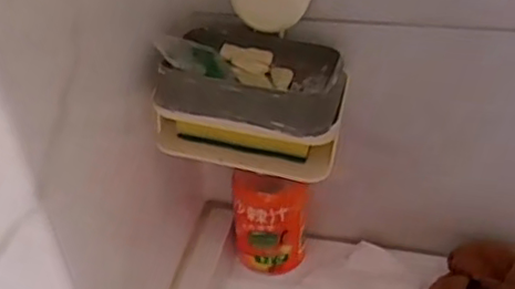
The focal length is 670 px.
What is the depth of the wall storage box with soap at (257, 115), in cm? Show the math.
Edge pixels: (154, 74), (343, 114)
True size ~ 13.8 cm
Size in the image = sqrt((343 - 154)**2 + (114 - 74)**2) = 193 px
Distance = focal length * true size / size in the image = 670 * 13.8 / 193 = 47.9 cm
